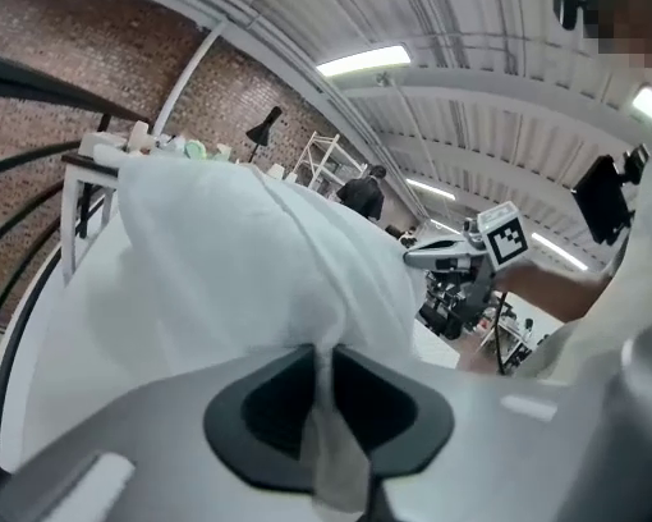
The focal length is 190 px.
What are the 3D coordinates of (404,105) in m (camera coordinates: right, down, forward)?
(1.050, -2.009, 2.002)

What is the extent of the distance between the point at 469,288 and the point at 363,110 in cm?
410.6

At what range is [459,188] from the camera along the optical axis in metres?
3.95

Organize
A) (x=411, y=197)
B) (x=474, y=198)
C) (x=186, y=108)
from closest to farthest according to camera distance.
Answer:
1. (x=186, y=108)
2. (x=474, y=198)
3. (x=411, y=197)

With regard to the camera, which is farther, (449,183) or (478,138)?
(449,183)

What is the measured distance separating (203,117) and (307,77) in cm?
173.3

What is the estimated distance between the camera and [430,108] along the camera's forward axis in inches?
85.43

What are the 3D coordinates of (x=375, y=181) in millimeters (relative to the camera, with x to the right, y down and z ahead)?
(519, -830, 1897)

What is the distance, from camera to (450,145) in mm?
2748

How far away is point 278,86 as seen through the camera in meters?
2.22

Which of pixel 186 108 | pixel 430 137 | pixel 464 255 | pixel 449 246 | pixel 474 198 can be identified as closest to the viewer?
pixel 464 255

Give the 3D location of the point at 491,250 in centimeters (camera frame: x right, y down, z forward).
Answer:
(22.5, -1.2, 21.9)

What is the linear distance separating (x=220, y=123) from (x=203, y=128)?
0.790 ft

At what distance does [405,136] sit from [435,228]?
2.90 m

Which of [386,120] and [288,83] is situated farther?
[386,120]

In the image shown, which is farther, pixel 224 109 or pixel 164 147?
pixel 224 109

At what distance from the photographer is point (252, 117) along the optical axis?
228.3cm

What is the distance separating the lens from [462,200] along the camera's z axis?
12.846 ft

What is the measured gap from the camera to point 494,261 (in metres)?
0.22

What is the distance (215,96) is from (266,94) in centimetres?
75.1

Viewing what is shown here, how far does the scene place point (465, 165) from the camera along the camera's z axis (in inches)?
102.81

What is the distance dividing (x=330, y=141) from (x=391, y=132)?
64.67 inches

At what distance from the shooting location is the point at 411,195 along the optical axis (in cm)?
496.8
